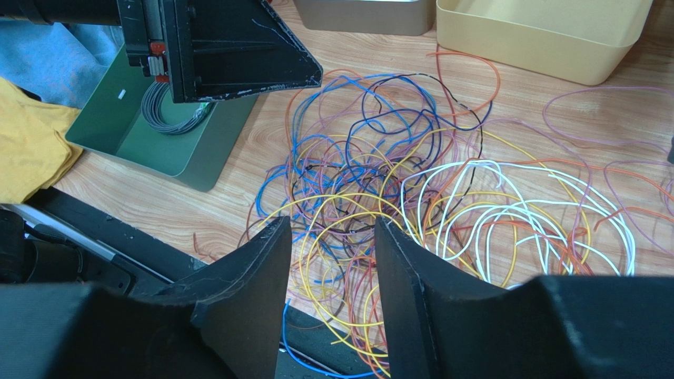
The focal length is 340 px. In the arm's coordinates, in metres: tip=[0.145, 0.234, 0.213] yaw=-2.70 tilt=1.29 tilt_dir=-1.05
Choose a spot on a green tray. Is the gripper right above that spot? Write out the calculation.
Green tray: pixel (134, 148)
Going straight down, the gripper lands at: (389, 282)
Gap right in the picture ~ -0.348 m
Gap up in the picture ~ 0.197 m
Picture right, in the arm's axes = (cos(yaw), sin(yaw)) = (cos(-2.70), sin(-2.70)) = (-0.904, -0.427)
Picture up, in the arm's axes = (-sin(yaw), cos(yaw)) = (0.427, -0.904)
Move = gap right * picture right + gap up * picture up = -0.348 * (-0.904, -0.427) + 0.197 * (0.427, -0.904) = (0.399, -0.029) m
Goal = tip + move = (0.145, 0.234) + (0.399, -0.029) = (0.544, 0.205) m
Distance to move = sqrt(0.399**2 + (-0.029)**2) = 0.400 m
Lined up (within 0.02 m)? 0.400 >= 0.02, so no
